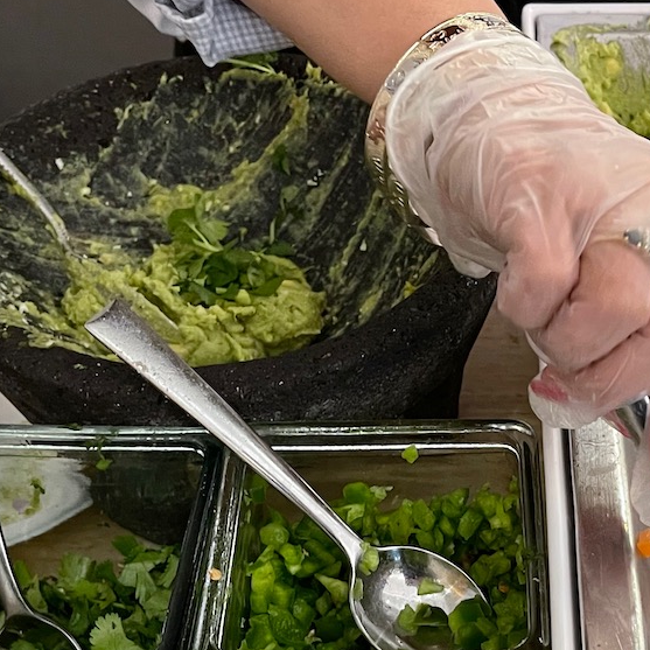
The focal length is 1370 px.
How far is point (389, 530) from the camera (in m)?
0.453
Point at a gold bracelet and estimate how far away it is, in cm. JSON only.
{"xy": [396, 83], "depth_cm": 45.5}
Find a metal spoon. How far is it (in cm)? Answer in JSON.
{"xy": [368, 564], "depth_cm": 43.4}
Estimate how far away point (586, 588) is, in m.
0.424
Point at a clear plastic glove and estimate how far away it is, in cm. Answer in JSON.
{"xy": [575, 242], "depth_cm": 39.2}
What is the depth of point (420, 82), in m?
0.446
